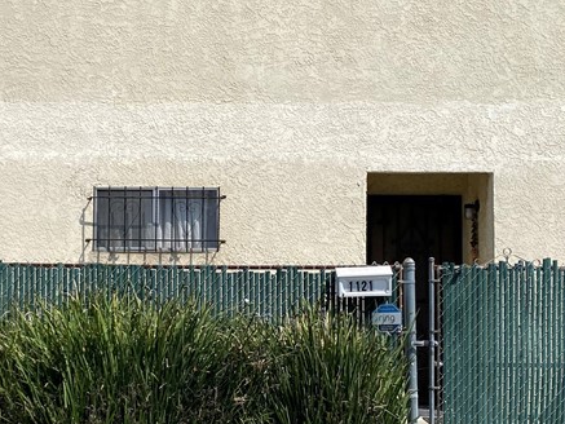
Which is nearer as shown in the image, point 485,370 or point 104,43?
point 485,370

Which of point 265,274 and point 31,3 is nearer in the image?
point 265,274

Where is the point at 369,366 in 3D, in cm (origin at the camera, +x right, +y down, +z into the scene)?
(62, 111, 739)

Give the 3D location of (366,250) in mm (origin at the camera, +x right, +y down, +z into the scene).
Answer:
(898, 412, 11123)

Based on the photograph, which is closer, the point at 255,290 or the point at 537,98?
the point at 255,290

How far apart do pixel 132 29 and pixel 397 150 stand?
2982mm

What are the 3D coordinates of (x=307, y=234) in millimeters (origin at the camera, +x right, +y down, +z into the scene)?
(243, 230, 10388)

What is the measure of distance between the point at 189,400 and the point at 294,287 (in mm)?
1409

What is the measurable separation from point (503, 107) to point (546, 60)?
666 millimetres

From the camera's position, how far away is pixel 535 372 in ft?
27.0

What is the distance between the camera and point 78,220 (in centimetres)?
1025

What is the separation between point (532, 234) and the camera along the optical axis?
10.6 metres

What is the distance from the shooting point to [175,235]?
10.3m

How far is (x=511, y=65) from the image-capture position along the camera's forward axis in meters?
10.7

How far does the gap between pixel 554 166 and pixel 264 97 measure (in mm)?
3028

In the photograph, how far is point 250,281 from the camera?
8253 millimetres

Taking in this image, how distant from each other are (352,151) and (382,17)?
143 centimetres

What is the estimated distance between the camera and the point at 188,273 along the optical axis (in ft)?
26.9

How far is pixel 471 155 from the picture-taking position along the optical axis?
10.6 metres

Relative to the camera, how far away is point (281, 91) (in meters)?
10.5

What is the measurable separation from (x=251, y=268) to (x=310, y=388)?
1.29 metres
